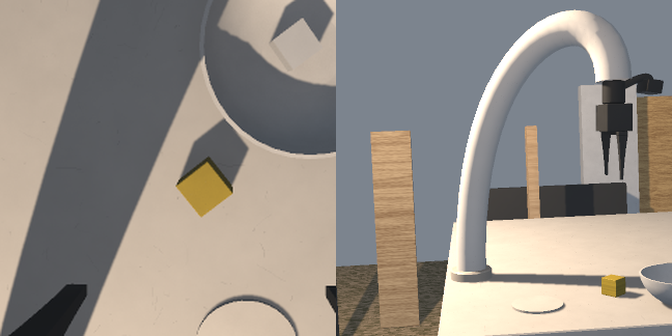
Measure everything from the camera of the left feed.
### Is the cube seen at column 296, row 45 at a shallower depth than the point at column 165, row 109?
yep

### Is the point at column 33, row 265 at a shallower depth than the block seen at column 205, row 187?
nope

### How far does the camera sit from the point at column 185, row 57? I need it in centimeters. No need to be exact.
36 cm

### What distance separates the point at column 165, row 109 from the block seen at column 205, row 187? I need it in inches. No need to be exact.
3 in

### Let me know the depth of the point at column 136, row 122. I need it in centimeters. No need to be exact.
37 cm

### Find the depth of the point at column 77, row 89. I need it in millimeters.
373 mm

